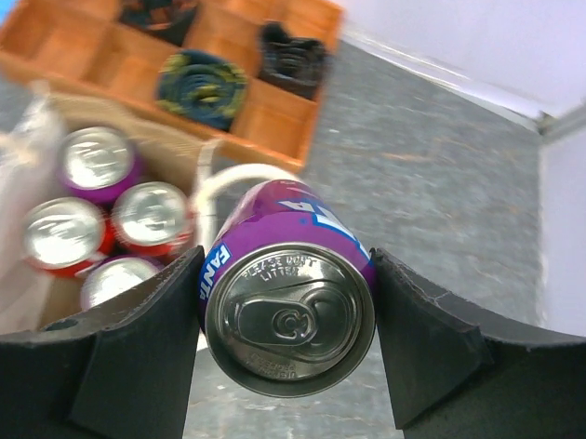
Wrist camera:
Find the depth of the surface at column 412, row 106.
(A) 0.561 m (B) 0.789 m (C) 0.284 m (D) 0.399 m
Answer:
A
Which lies at a shorter distance from the camera: the surface at column 126, row 185 or the surface at column 510, row 293?
(A) the surface at column 510, row 293 (B) the surface at column 126, row 185
Answer:
B
Which one is closer up, the surface at column 382, row 239 or the surface at column 441, row 69?
(A) the surface at column 441, row 69 (B) the surface at column 382, row 239
Answer:
B
